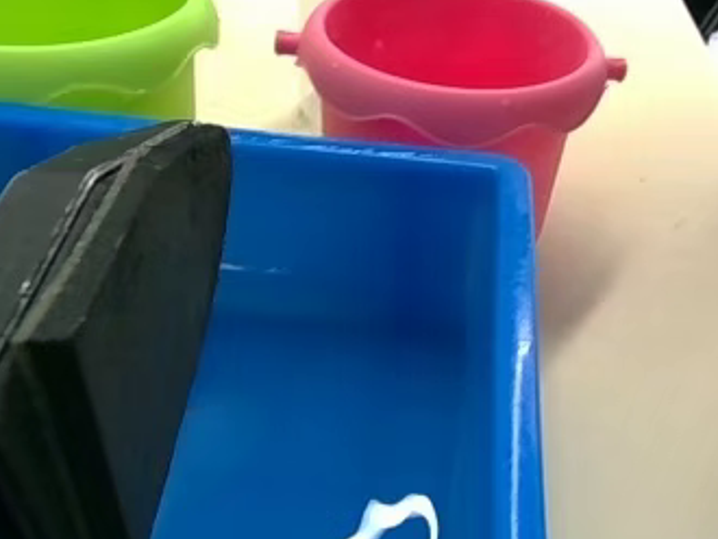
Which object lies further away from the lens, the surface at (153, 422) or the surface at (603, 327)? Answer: the surface at (603, 327)
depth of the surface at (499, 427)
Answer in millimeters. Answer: 183 millimeters
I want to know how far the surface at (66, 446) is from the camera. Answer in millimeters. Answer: 65 millimeters
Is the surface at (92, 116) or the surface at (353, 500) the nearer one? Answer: the surface at (353, 500)
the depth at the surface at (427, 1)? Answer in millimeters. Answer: 338 millimeters
